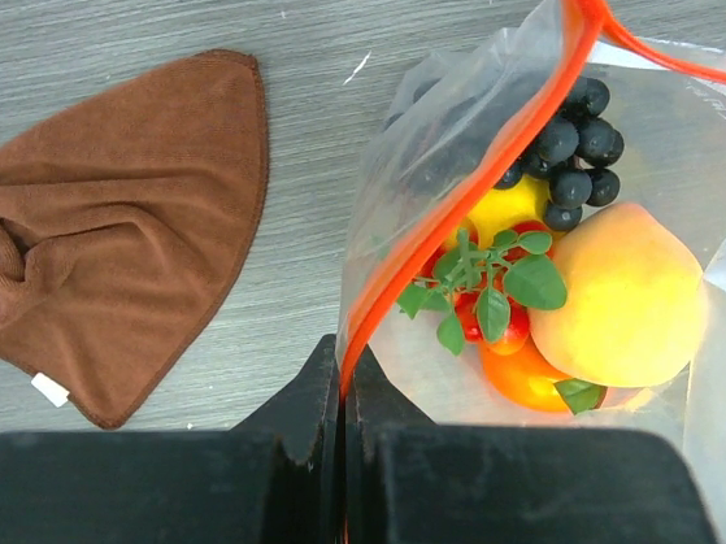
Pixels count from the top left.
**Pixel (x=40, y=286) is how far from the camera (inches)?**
12.2 inches

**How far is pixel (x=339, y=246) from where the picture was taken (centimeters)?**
34.0 centimeters

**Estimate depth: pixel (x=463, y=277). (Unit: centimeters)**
23.3 centimeters

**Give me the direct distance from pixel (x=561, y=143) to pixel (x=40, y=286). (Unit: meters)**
0.307 meters

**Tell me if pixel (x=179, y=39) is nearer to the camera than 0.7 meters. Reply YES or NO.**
YES

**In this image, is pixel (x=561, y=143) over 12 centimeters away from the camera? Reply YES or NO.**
YES

